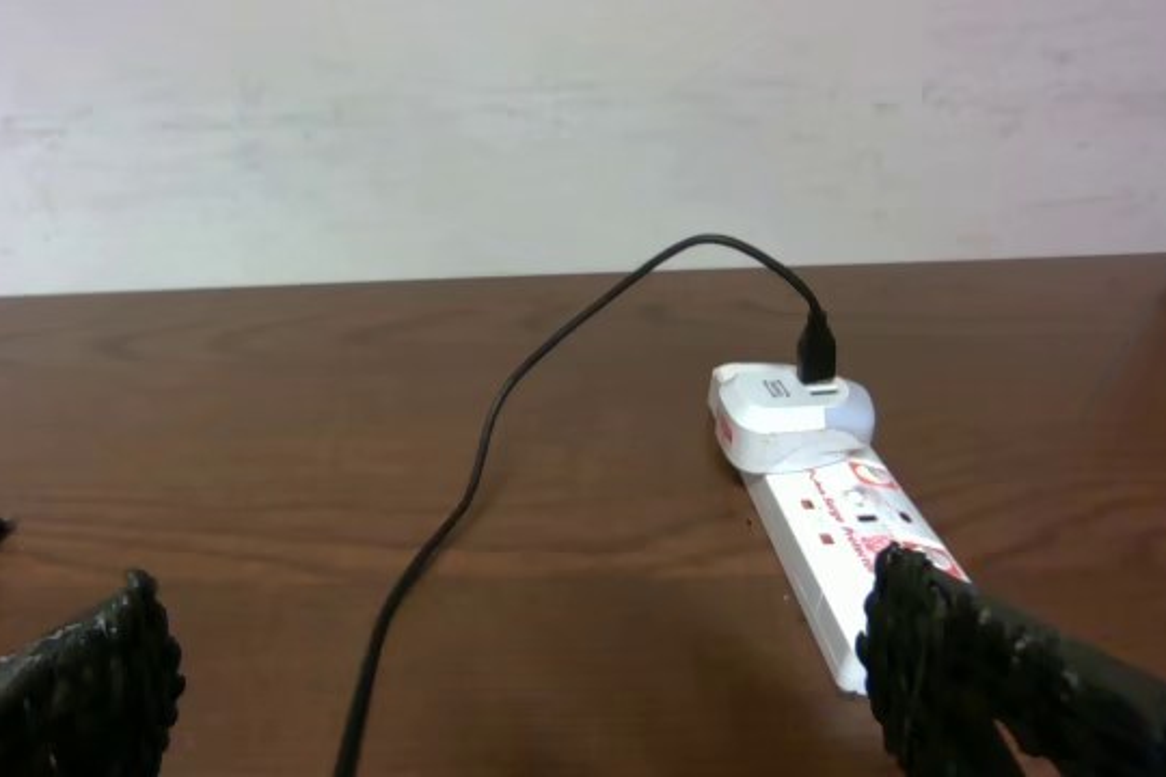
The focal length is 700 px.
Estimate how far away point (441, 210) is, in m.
0.595
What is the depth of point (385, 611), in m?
0.307
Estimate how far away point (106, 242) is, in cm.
61.6
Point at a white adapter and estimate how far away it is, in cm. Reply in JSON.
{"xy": [793, 428], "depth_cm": 32.0}
